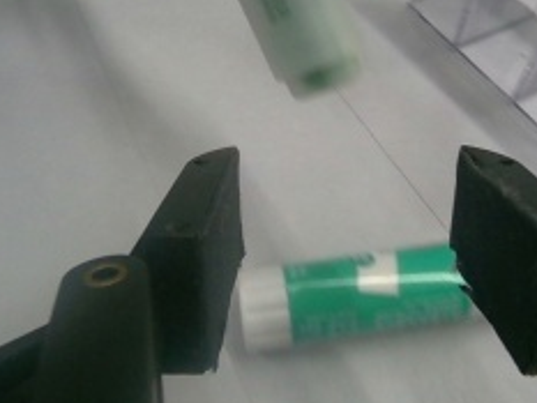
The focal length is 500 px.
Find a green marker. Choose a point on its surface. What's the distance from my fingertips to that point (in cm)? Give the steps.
Where the fingertips would meet: at (342, 187), depth ≈ 11.2 cm
Green marker: at (374, 291), depth ≈ 15.1 cm
Ahead = object depth - fingertip depth = 15.1 - 11.2 = 3.9 cm
Right of the fingertips ≈ 1.3 cm
Down from the fingertips ≈ 3.4 cm
Straight-line distance = sqrt(ahead^2 + right^2 + down^2) = sqrt(3.9^2 + 1.3^2 + 3.4^2) = 5.3 cm
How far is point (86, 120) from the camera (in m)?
0.22
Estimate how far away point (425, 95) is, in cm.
23.2
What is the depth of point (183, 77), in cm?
23.6
